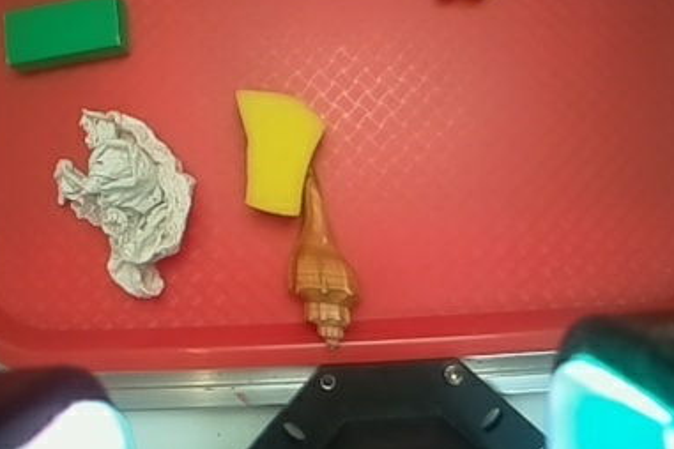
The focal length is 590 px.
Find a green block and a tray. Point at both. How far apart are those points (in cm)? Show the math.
Green block: pixel (66, 30), depth ≈ 30.3 cm
Tray: pixel (568, 209), depth ≈ 30.9 cm
Gap across the image ≈ 28.3 cm
Depth gap = 30.9 - 30.3 = 0.6 cm
Straight-line distance = sqrt(gap across the image^2 + depth gap^2) = sqrt(28.3^2 + 0.6^2) = 28.3 cm
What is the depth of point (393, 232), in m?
0.307
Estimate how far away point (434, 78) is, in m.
0.314
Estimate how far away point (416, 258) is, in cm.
30.6
